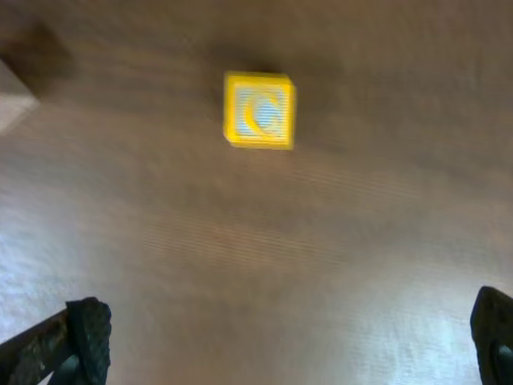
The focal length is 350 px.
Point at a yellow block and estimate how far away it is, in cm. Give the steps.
Position in the image: (260, 92)
Endpoints: (224, 108), (294, 112)
Size in the image = √((294 − 224)² + (112 − 108)²) = 70 px
Physical size ≈ 3.3 cm
Depth = focal length × physical size ÷ size in the image = 350 × 3.3 ÷ 70 = 16.5 cm
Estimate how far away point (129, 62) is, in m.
0.184
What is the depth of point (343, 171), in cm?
19.8
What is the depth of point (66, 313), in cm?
8.0
